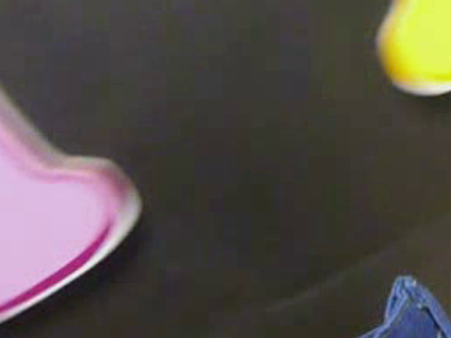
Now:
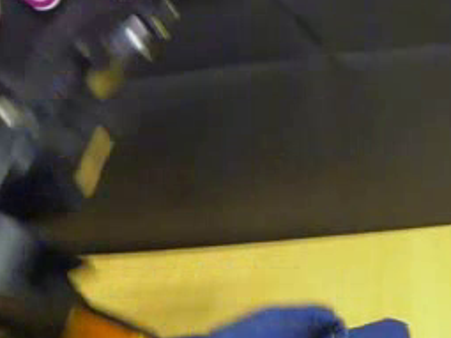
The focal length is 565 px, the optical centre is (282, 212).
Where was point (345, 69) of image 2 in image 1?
[296, 307]
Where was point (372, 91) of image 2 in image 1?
[340, 316]
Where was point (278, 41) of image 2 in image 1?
[195, 308]
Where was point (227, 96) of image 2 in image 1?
out of view
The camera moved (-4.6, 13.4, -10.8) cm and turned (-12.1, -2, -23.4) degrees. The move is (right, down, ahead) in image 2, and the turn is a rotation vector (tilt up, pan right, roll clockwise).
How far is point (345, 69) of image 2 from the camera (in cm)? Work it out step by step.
Same point in image 1: (296, 307)
Lens distortion: too large to triangulate
Depth by eye: about 46.8 cm
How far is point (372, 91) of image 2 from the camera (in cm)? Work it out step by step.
Same point in image 1: (340, 316)
Lens distortion: too large to triangulate
Depth by eye: about 48.3 cm
